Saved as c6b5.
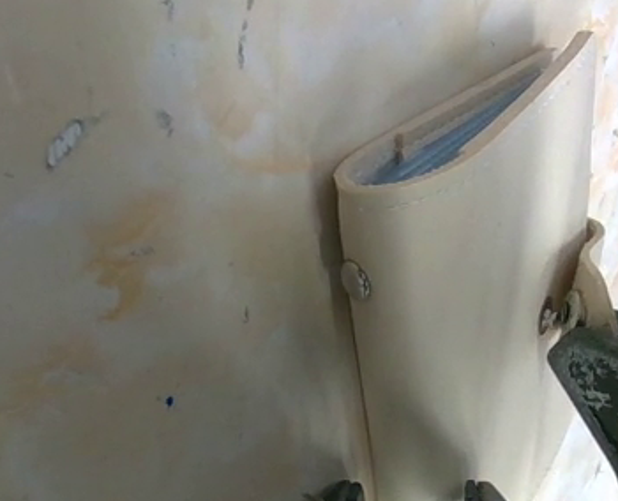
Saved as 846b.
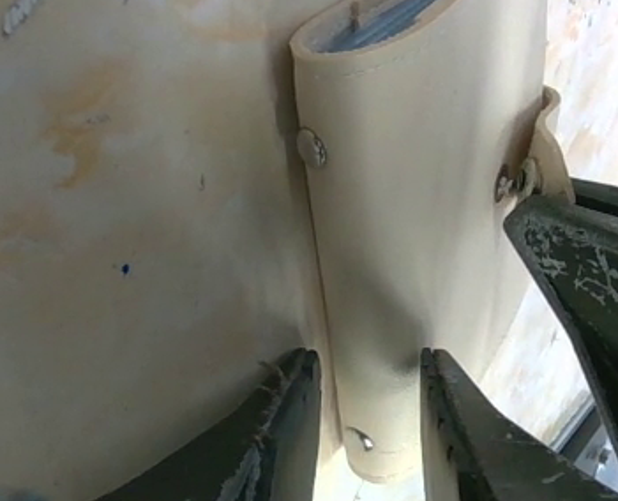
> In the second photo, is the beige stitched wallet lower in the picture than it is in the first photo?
no
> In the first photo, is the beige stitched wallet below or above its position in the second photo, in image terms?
below
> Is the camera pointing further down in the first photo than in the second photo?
no
